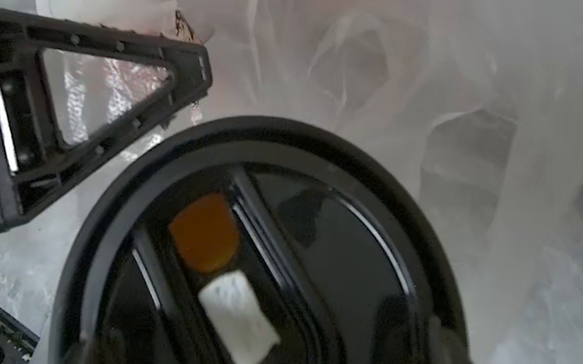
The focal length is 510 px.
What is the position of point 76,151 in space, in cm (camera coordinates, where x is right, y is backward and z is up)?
(-7.3, -16.4, 1.0)

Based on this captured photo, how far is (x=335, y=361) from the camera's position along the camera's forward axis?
10.3cm

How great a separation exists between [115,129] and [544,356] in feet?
1.020

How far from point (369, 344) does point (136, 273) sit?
0.046m

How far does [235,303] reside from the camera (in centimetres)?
10.5

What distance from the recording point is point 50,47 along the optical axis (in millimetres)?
151

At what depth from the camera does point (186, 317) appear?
3.95 inches

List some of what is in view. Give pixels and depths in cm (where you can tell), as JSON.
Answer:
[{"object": "carrier bag", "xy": [490, 37]}, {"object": "tilted black-lidded cup", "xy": [254, 227], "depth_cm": 10.6}]

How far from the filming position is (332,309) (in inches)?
4.15

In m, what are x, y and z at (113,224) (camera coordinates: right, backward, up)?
(-0.035, -0.100, -0.007)

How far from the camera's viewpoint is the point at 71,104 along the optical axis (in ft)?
0.557

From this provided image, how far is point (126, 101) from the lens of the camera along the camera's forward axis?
176mm

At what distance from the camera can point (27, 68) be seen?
0.498ft
